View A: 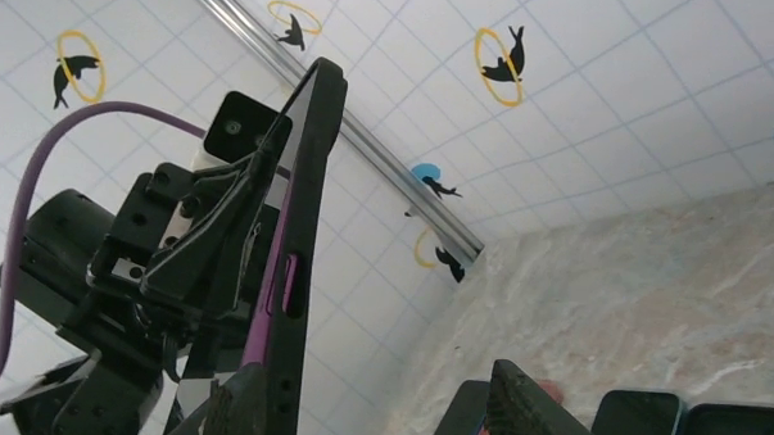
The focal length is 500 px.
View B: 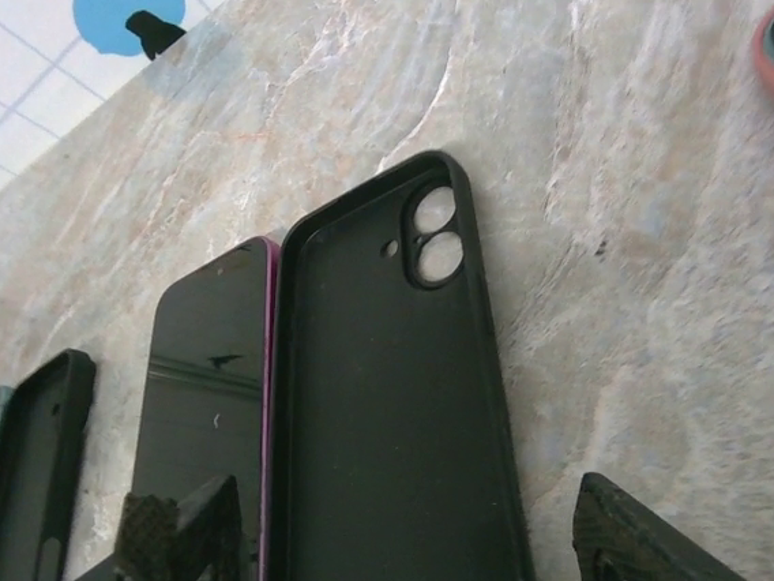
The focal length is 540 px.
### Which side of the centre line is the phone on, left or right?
left

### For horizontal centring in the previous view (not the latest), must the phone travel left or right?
left

